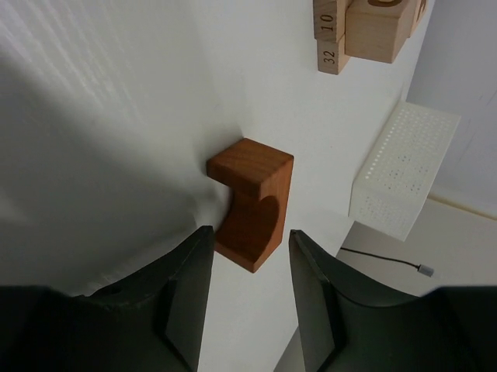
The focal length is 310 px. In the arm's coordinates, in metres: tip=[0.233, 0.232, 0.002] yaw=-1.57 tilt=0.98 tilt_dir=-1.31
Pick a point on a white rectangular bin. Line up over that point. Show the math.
White rectangular bin: at (404, 171)
Where the gripper would land: (212, 216)
Offset right in the image ≈ 0.361 m
Offset up in the image ≈ -0.144 m (measured parallel to the ground, though from here the point appears above the landing spot)
Image right, in the arm's axes = (cos(yaw), sin(yaw)) = (cos(-1.57), sin(-1.57)) = (0.001, -1.000)
Image up, in the arm's axes = (-sin(yaw), cos(yaw)) = (1.000, 0.001)
Move = offset right · image right + offset up · image up = 0.361 · (0.001, -1.000) + (-0.144) · (1.000, 0.001) = (-0.144, -0.361) m
New position = tip + move = (0.233, 0.232) + (-0.144, -0.361) = (0.089, -0.129) m
Distance to move = √((-0.144)² + (-0.361)²) = 0.389 m
Lined up already (within 0.02 m)? 0.389 ≥ 0.02, so no
